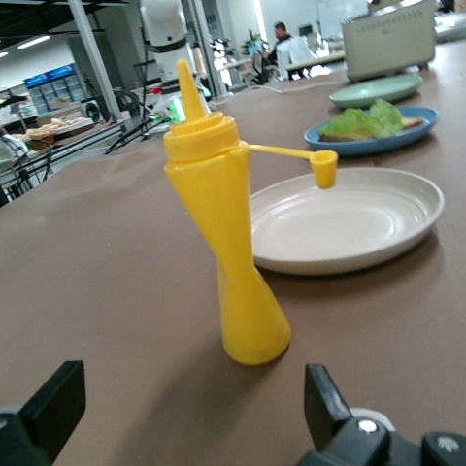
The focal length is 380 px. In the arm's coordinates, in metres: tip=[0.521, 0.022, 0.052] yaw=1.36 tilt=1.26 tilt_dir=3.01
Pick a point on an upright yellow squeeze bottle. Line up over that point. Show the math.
Upright yellow squeeze bottle: pixel (230, 244)
Going straight down, the gripper lands at: (228, 451)
Gap right in the image: about 0.023 m
Gap up in the image: about 0.054 m
Image right, in the arm's axes = (cos(yaw), sin(yaw)) = (cos(1.36), sin(1.36)) = (0.209, 0.978)
Image up, in the arm's axes = (-sin(yaw), cos(yaw)) = (-0.978, 0.209)
Move = gap right * image right + gap up * image up = 0.023 * (0.209, 0.978) + 0.054 * (-0.978, 0.209) = (-0.048, 0.034) m
Goal = tip + move = (0.521, 0.022) + (-0.048, 0.034) = (0.473, 0.056) m
Length of the move = sqrt((-0.048)^2 + 0.034^2) = 0.059 m
Lined up already (within 0.02 m)? 0.059 >= 0.02, so no
